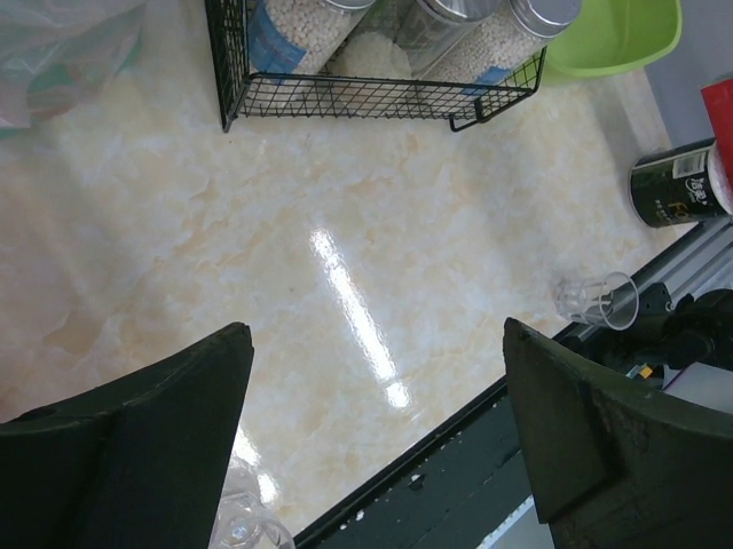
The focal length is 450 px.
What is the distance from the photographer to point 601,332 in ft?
1.850

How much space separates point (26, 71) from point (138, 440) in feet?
0.738

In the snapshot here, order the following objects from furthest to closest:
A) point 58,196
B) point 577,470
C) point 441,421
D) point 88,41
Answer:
point 441,421 → point 58,196 → point 88,41 → point 577,470

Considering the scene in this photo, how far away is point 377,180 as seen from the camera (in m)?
0.451

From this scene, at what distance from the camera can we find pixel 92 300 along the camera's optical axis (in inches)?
13.42

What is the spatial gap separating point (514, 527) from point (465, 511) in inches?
2.97

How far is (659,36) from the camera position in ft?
1.855

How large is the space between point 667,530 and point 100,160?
0.404 meters

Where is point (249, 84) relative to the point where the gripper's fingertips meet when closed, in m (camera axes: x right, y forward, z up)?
(-0.084, 0.151, 0.148)

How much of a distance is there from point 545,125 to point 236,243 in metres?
0.406

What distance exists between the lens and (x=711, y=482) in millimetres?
56

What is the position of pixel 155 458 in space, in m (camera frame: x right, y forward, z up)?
(-0.042, 0.086, -0.036)

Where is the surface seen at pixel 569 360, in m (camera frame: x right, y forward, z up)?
(0.046, 0.104, -0.020)

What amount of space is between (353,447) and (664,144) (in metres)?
0.622

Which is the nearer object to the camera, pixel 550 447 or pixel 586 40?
pixel 550 447

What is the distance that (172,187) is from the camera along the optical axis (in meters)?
0.370

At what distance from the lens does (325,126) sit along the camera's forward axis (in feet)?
1.406

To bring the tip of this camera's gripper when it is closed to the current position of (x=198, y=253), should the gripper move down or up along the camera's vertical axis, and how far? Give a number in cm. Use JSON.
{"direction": "up", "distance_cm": 3.8}

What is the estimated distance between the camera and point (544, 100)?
557 mm

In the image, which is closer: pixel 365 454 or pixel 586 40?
pixel 365 454

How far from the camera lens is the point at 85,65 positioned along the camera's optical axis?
249mm

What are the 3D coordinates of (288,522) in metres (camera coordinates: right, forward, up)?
(-0.075, 0.394, -0.219)

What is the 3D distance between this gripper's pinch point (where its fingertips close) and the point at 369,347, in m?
0.292

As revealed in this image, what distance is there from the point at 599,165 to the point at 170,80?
20.55 inches

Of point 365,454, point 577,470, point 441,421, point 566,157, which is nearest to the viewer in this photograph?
point 577,470

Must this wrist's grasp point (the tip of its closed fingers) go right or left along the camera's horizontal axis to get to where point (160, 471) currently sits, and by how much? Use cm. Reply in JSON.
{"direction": "left", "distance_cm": 4.3}
